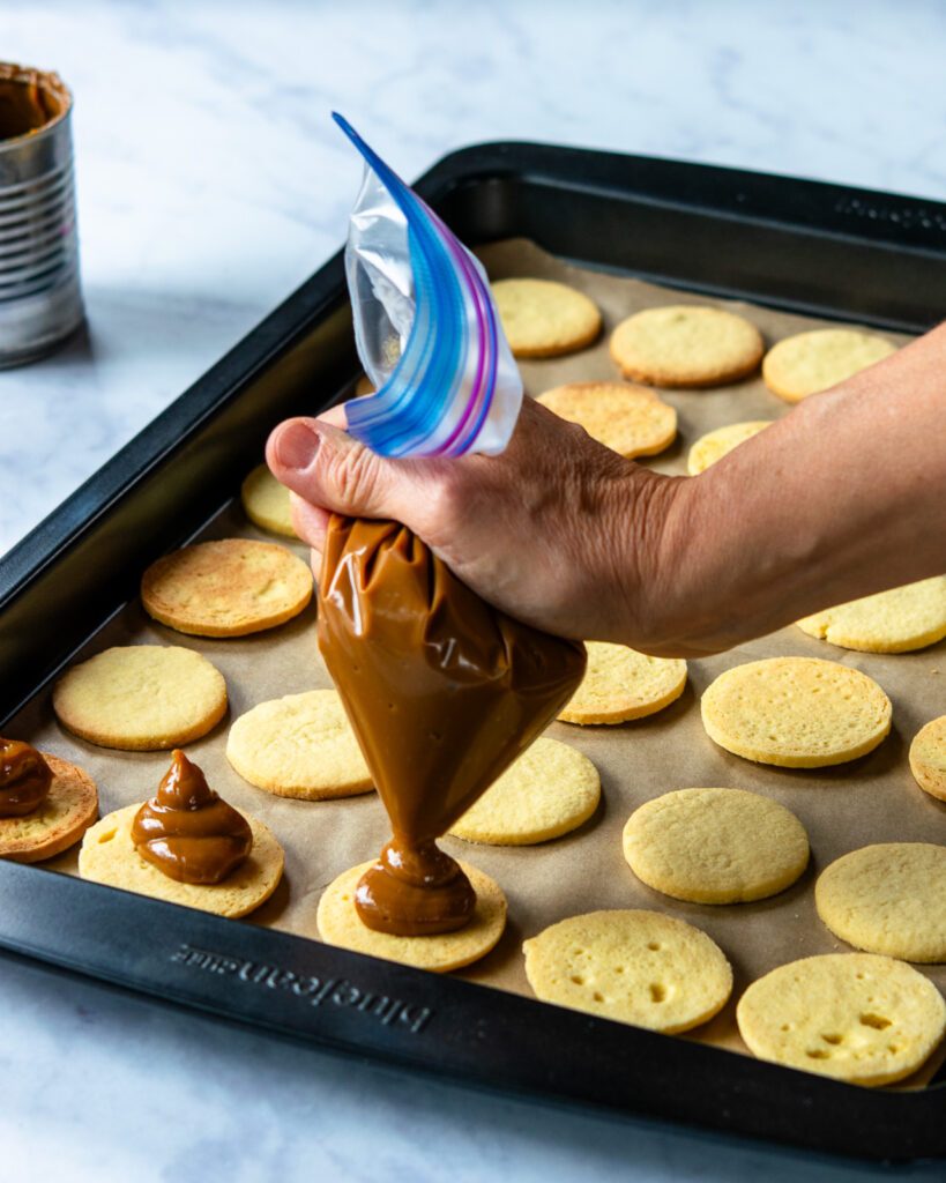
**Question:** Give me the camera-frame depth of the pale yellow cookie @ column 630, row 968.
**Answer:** 0.853 m.

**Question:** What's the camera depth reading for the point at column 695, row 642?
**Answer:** 0.841 m.

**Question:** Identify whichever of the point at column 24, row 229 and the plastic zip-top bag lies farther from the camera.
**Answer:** The point at column 24, row 229.

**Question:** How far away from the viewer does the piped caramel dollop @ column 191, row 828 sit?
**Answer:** 0.875 m.

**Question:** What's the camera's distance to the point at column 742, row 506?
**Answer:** 0.801 m.

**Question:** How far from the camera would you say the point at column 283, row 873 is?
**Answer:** 0.900 m.

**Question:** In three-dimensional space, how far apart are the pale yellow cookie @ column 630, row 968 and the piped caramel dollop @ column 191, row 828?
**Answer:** 0.141 m.

